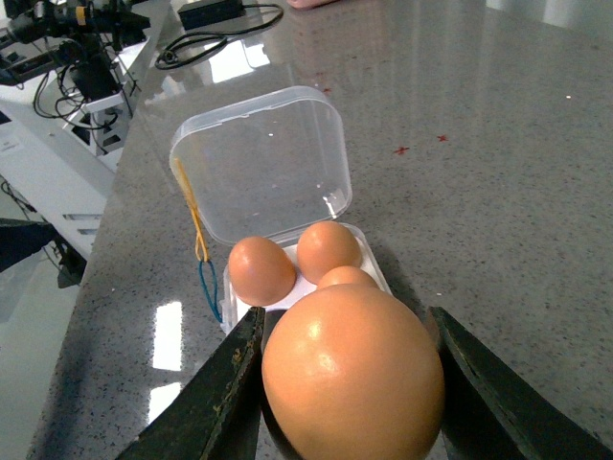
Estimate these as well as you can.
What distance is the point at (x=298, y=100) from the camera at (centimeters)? 20.8 centimeters
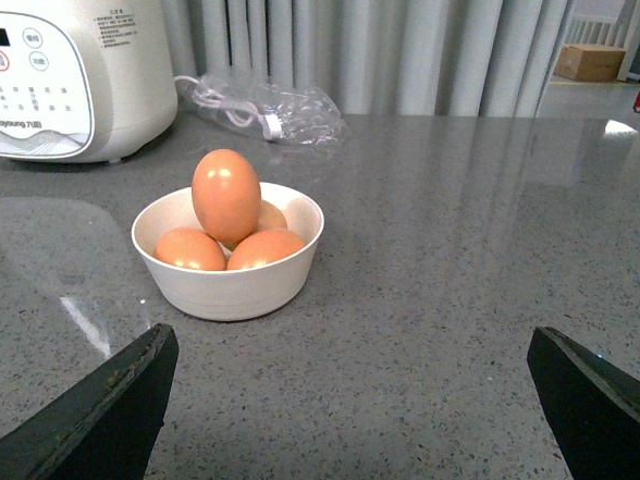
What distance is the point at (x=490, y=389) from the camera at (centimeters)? 22.3 centimeters
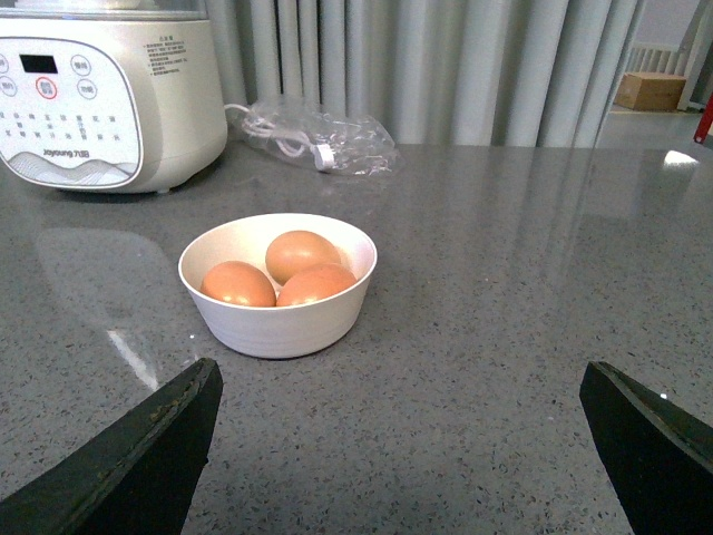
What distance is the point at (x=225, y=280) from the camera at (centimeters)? 25.6 centimeters
